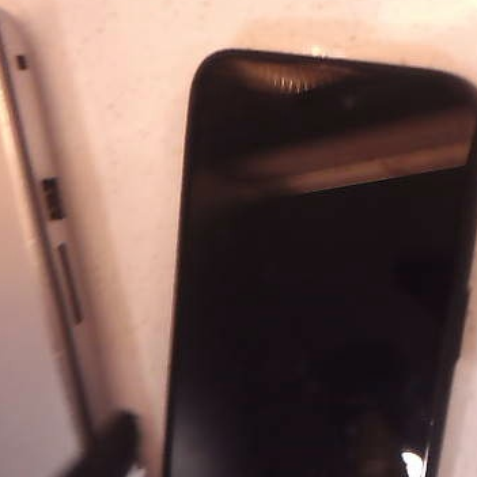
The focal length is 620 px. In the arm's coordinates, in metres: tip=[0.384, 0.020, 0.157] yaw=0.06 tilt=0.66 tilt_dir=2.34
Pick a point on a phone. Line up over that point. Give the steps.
Phone: pixel (321, 294)
Going straight down, the gripper lands at: (384, 338)
Error right in the picture ≈ -0.016 m
Error up in the picture ≈ 0.009 m
Picture right, in the arm's axes = (cos(yaw), sin(yaw)) = (cos(0.06), sin(0.06)) = (0.998, 0.060)
Picture up, in the arm's axes = (-sin(yaw), cos(yaw)) = (-0.060, 0.998)
Move = error right · picture right + error up · picture up = -0.016 · (0.998, 0.060) + 0.009 · (-0.060, 0.998) = (-0.017, 0.008) m
Target = tip + move = (0.384, 0.020) + (-0.017, 0.008) = (0.367, 0.028) m
Distance to move = √((-0.017)² + 0.008²) = 0.019 m
Lined up before moving (within 0.02 m)? 0.019 < 0.02, so yes
